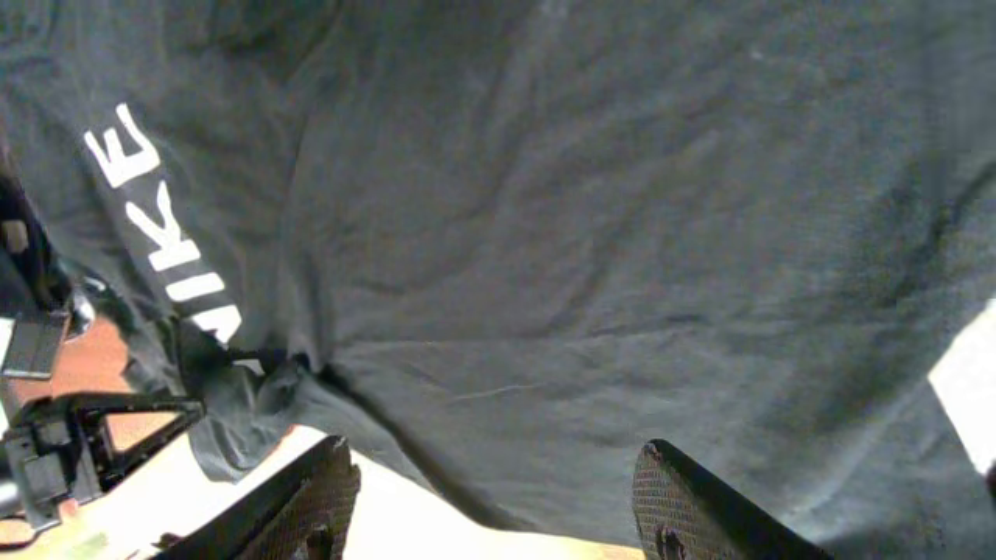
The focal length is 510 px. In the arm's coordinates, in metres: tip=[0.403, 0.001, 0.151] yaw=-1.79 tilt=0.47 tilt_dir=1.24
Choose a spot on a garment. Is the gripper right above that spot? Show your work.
Garment: pixel (593, 226)
Going straight down, the gripper lands at: (655, 242)
Offset right in the picture ~ -0.028 m
Offset up in the picture ~ 0.003 m
Picture right, in the arm's axes = (cos(yaw), sin(yaw)) = (cos(-1.79), sin(-1.79)) = (-0.217, -0.976)
Picture up, in the arm's axes = (-sin(yaw), cos(yaw)) = (0.976, -0.217)
Move = offset right * picture right + offset up * picture up = -0.028 * (-0.217, -0.976) + 0.003 * (0.976, -0.217) = (0.009, 0.027) m
Target = tip + move = (0.403, 0.001) + (0.009, 0.027) = (0.412, 0.028) m
Distance to move = sqrt(0.009**2 + 0.027**2) = 0.028 m
Lined up (within 0.02 m)? 0.028 >= 0.02, so no
